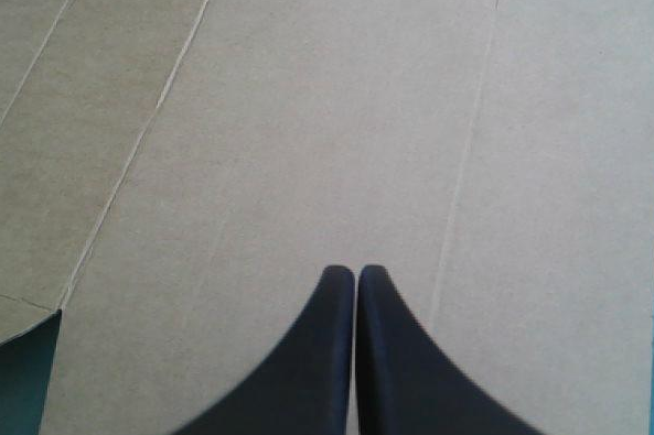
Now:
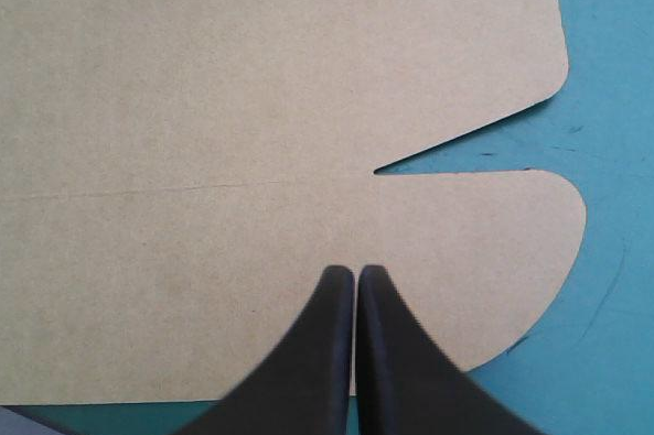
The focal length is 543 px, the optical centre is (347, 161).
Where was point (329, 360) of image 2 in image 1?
on the gripper
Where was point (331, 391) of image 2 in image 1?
on the gripper
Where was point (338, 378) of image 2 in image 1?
on the gripper
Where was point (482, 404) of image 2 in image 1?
on the gripper
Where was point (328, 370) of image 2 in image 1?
on the gripper
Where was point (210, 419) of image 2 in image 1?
on the gripper
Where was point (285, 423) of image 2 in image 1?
on the gripper
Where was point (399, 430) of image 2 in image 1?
on the gripper
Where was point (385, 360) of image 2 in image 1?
on the gripper
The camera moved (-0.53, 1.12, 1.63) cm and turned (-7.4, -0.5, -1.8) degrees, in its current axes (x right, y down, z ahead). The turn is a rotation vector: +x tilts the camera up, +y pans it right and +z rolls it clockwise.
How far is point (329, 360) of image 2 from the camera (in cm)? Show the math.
Match in image 1: it moves with the camera, so can't triangulate
Depth by eye: about 8.1 cm
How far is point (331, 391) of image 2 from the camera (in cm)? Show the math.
Match in image 1: it moves with the camera, so can't triangulate
Depth by eye: about 7.2 cm
